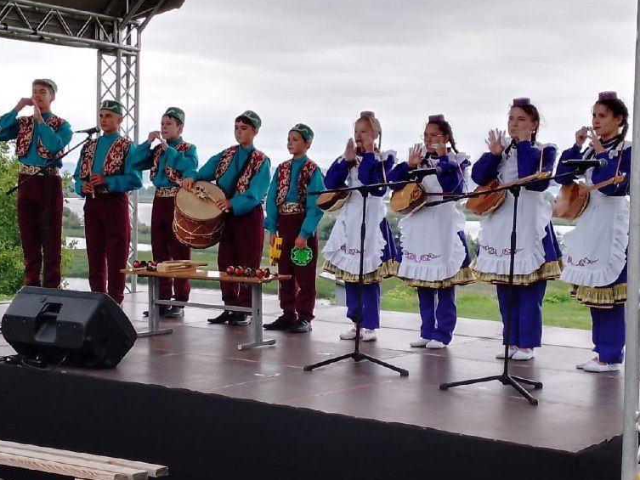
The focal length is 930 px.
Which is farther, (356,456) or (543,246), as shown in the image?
(543,246)

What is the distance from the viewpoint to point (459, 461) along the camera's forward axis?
353 cm

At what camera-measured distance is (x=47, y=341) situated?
16.2 ft

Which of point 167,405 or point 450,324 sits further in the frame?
point 450,324

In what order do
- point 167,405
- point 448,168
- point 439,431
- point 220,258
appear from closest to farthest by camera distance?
point 439,431 < point 167,405 < point 448,168 < point 220,258

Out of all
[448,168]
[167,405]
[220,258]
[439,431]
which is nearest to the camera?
[439,431]

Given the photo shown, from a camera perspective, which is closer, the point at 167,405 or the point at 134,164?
the point at 167,405

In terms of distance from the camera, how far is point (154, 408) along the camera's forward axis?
14.6 feet

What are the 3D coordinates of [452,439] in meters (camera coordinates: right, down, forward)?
(0.51, 0.76, 3.54)

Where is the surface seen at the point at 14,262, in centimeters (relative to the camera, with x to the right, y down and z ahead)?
(-624, 47, 1904)

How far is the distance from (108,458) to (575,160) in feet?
7.31

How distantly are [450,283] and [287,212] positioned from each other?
1.37 metres

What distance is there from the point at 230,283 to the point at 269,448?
2725 millimetres

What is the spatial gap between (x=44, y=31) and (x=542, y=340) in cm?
456

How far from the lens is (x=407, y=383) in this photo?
15.0ft

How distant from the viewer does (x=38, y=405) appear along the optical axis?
4.85m

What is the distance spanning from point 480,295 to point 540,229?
10.5 metres

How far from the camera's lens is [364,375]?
4.79 meters

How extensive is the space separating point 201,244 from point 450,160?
1944 millimetres

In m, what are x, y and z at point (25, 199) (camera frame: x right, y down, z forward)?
(-2.21, -0.31, 6.98)

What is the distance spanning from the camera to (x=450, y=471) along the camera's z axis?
11.6ft

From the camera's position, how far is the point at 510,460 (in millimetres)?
3396

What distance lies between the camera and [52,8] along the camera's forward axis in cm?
728
